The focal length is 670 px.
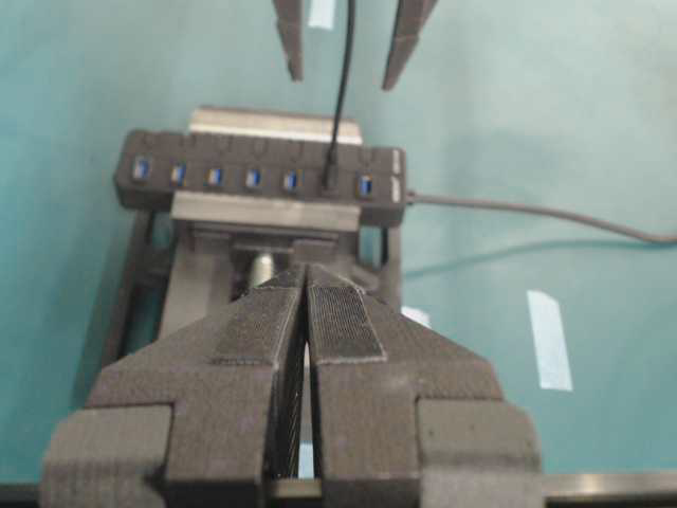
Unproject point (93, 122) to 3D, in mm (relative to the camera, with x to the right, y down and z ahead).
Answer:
(-156, -86, 451)

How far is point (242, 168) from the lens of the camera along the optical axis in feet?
1.235

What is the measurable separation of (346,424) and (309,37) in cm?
47.4

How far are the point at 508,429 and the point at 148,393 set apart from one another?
42 millimetres

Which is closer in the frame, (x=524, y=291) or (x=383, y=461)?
(x=383, y=461)

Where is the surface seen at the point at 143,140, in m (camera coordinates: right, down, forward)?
(-0.104, -0.063, 0.383)

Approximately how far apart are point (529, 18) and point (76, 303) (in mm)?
414

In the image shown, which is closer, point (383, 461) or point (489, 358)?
point (383, 461)

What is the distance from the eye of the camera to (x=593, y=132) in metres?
0.482

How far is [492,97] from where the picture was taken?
1.621 feet

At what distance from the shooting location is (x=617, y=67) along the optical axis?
524mm

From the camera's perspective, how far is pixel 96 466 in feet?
0.238

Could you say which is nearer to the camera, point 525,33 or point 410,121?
point 410,121

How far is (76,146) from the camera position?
0.438 meters

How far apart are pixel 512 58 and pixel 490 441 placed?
49.2 cm

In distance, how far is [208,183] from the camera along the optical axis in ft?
1.208

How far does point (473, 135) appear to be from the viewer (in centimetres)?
47.2

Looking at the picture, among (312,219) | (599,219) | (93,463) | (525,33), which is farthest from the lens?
(525,33)

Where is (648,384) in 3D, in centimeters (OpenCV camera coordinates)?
(18.1, 7.5, 37.7)

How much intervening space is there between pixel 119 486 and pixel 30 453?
0.297 meters

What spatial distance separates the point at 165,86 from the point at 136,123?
0.039 m

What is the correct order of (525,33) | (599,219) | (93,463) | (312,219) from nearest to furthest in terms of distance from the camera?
1. (93,463)
2. (312,219)
3. (599,219)
4. (525,33)

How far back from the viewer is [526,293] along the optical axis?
1.324 feet
